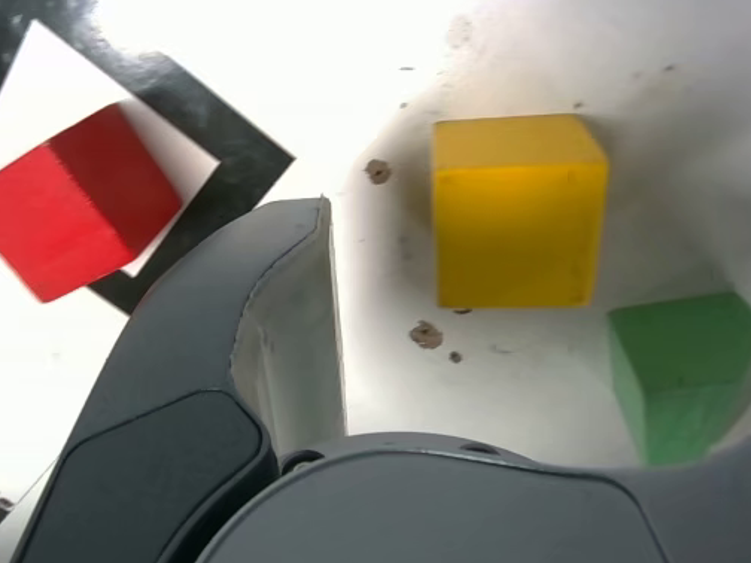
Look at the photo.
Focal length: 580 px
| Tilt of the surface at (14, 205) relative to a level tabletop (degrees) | 1° |
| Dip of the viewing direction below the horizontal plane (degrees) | 58° |
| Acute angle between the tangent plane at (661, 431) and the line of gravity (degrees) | 81° |
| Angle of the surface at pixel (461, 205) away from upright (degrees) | 87° |
